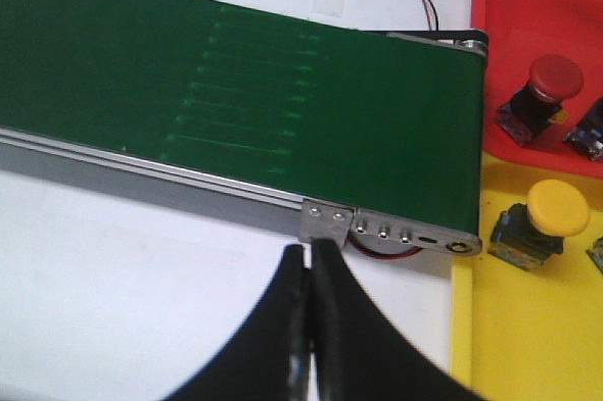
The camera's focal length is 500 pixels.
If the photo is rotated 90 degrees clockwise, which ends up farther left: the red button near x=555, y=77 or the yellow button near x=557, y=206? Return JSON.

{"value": "the yellow button"}

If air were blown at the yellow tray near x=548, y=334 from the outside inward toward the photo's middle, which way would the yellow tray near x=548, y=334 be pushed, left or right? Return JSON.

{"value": "left"}

